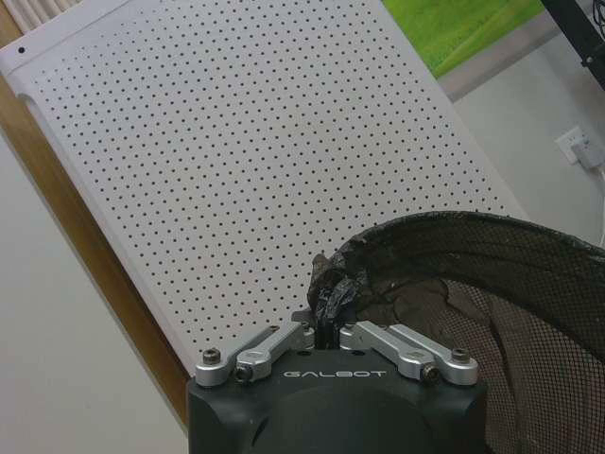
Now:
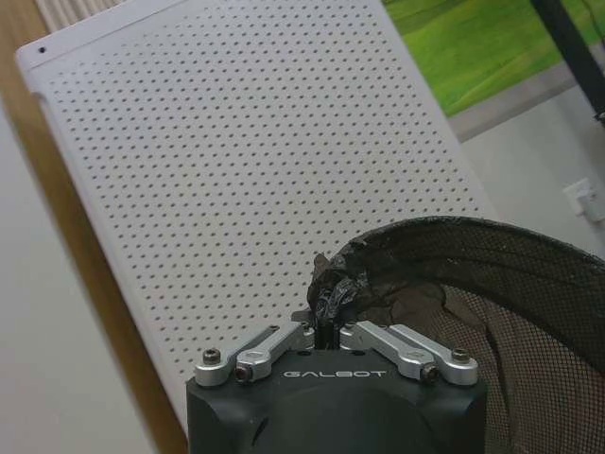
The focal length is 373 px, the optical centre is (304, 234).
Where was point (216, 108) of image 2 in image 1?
[204, 90]
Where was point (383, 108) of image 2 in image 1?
[369, 71]
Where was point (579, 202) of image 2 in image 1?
[573, 151]
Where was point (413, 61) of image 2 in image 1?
[394, 21]
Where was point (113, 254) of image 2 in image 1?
[120, 246]
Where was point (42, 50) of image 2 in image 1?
[21, 50]
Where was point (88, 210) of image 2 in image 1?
[89, 205]
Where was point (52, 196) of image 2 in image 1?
[51, 196]
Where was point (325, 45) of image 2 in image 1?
[305, 15]
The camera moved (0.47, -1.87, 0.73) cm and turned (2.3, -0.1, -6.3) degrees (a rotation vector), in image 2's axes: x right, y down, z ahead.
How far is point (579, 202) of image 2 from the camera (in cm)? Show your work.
Match in image 1: (573, 151)
Lens distortion: small
Without the rotation = (573, 151) rotated by (-2.3, 0.1, 6.3) degrees = (579, 196)
Parallax in y = 196 - 202 = -6 px, too small to triangulate
Estimated depth ≈ 106.0 cm
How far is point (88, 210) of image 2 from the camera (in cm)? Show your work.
Match in image 1: (89, 205)
Lens distortion: small
Without the rotation = (89, 205) rotated by (-2.3, 0.1, 6.3) degrees = (94, 197)
Parallax in y = 197 - 210 = -13 px
Pixels from centre = 197 - 234 = -37 px
Depth = (focal length * move down - pixels from centre * move ahead) / parallax = (373 * (-1.87) - (-37) * 0.73) / (-13) = (-697.51 - (-27.01)) / (-13) = -670.5 / (-13) = 51.6 cm
